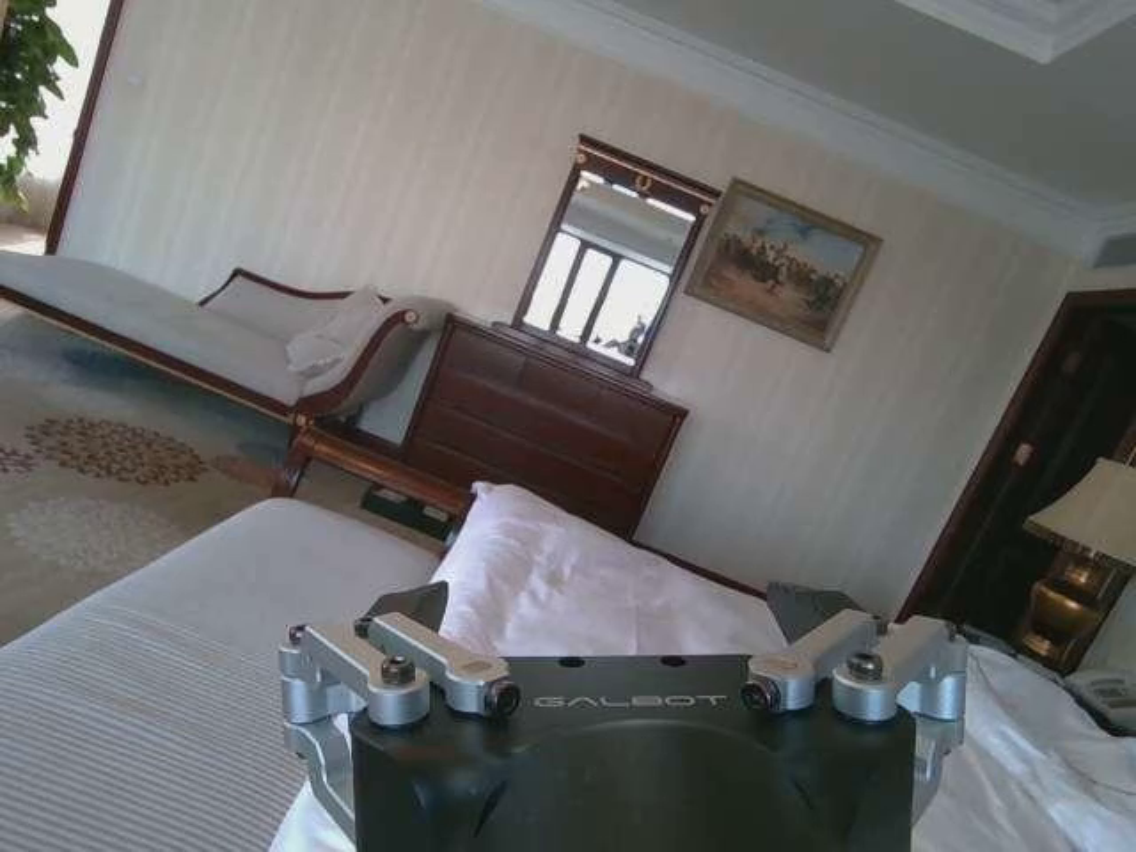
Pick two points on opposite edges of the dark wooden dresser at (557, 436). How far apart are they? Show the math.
Actual size ≈ 111.8 cm
Opposite edges: (426, 383), (656, 476)
Size in pixels = √((656 − 426)² + (476 − 383)²) = 248 px
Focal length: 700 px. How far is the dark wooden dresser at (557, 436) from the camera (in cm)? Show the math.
Depth = focal length × actual size ÷ size in pixels = 700 × 111.8 ÷ 248 = 315.6 cm
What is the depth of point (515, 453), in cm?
317.6
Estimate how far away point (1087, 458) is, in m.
3.145
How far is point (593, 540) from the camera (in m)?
1.577
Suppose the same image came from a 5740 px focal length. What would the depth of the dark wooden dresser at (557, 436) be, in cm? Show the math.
Depth = focal length × actual size ÷ size in pixels = 5740 × 111.8 ÷ 248 = 2587.6 cm
